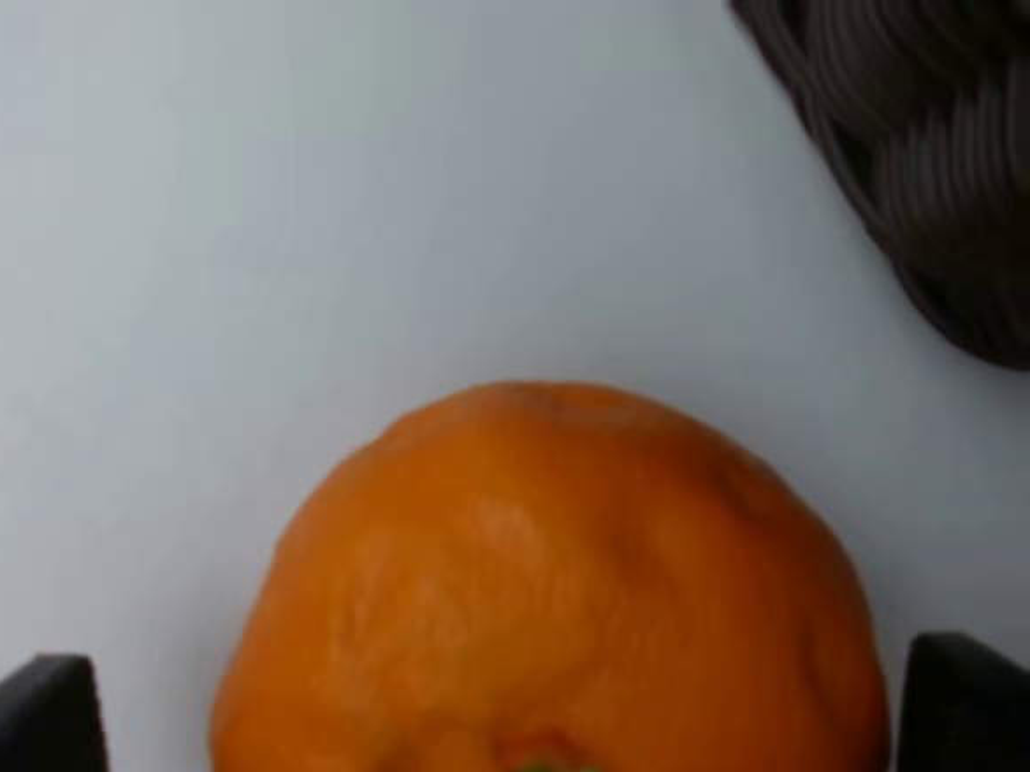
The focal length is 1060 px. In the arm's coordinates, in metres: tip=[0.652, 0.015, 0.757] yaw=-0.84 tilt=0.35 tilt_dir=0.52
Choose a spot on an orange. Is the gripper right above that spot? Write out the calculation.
Orange: at (551, 616)
Spot straight below the gripper: (506, 701)
Gap right in the picture ≈ 0.002 m
Gap up in the picture ≈ 0.014 m
Picture right, in the arm's axes = (cos(yaw), sin(yaw)) = (cos(-0.84), sin(-0.84)) = (0.667, -0.745)
Picture up, in the arm's axes = (-sin(yaw), cos(yaw)) = (0.745, 0.667)
Move = gap right × picture right + gap up × picture up = 0.002 × (0.667, -0.745) + 0.014 × (0.745, 0.667) = (0.012, 0.008) m
Target = tip + move = (0.652, 0.015) + (0.012, 0.008) = (0.664, 0.023) m
Distance to move = √(0.012² + 0.008²) = 0.014 m
Lined up (within 0.02 m)? 0.014 < 0.02, so yes
